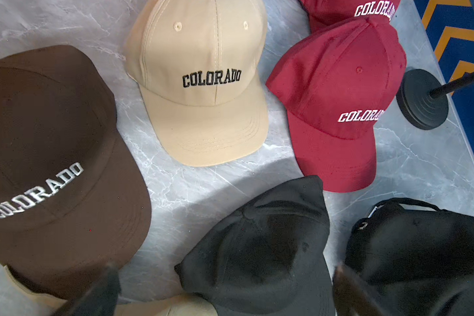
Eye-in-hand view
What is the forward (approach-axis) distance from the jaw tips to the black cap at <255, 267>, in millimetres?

90 millimetres.

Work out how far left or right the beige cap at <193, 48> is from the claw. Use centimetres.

Roughly 3.7 centimetres to the left.

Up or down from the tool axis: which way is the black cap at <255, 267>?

Move down.

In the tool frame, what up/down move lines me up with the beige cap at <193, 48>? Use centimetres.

Move the gripper 7.4 centimetres up.

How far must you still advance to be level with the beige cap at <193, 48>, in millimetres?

Still 206 millimetres.

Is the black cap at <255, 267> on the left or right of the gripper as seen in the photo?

For the black cap at <255, 267>, it's right.

